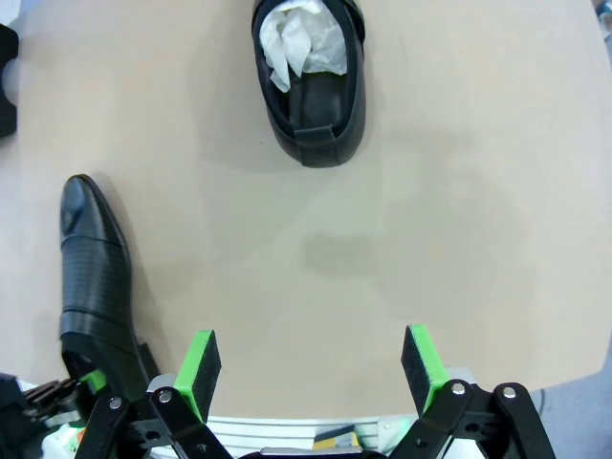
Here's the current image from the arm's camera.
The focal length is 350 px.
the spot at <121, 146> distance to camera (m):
0.328
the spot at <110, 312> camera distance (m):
0.297
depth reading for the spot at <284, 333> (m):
0.343
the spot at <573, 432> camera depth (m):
1.182
